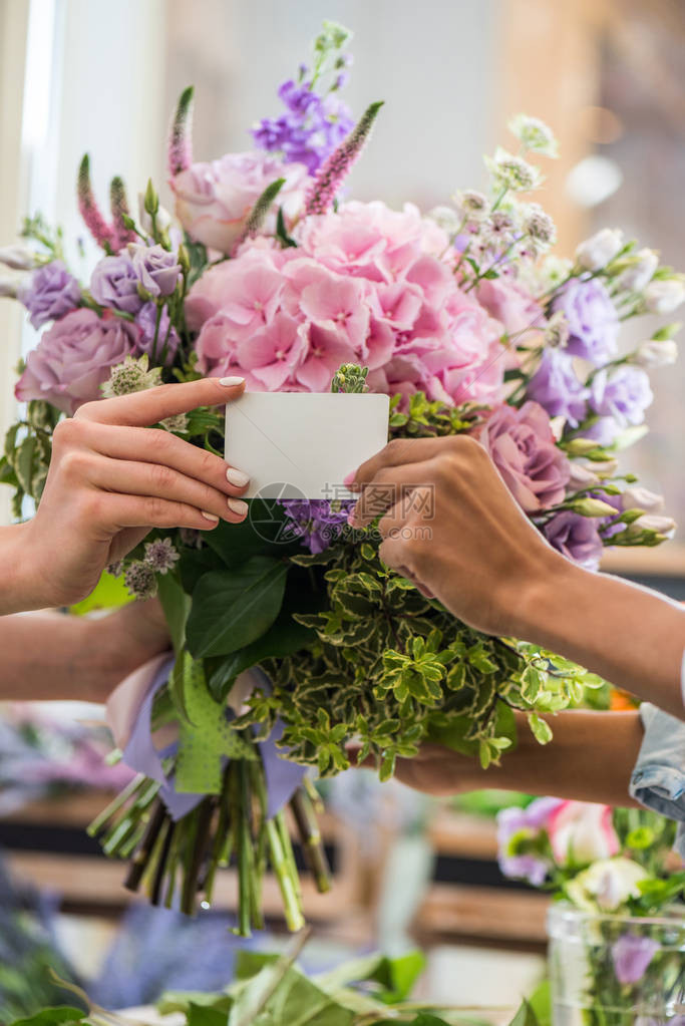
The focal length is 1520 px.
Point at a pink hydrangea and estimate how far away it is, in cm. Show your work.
Location: (349, 310)
Edge pixels: (189, 298), (499, 325)
Size in the image = sqrt((499 - 189)**2 + (325 - 298)**2) = 311 px
True size ~ 16.6 cm
Depth = focal length * true size / size in the image = 1520 * 16.6 / 311 = 81.1 cm
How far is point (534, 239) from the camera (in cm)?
83.5
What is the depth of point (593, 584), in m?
0.717
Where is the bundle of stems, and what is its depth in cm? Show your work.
Location: (216, 844)
Edge pixels: (88, 832), (324, 857)
Size in the image = sqrt((324 - 88)**2 + (857 - 832)**2) = 237 px
True size ~ 15.1 cm
Depth = focal length * true size / size in the image = 1520 * 15.1 / 237 = 96.8 cm
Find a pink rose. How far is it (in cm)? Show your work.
Location: (234, 195)
Edge pixels: (177, 213), (307, 174)
Size in the image = sqrt((307 - 177)**2 + (213 - 174)**2) = 136 px
True size ~ 7.8 cm
Depth = focal length * true size / size in the image = 1520 * 7.8 / 136 = 87.2 cm
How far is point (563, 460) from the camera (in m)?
0.833
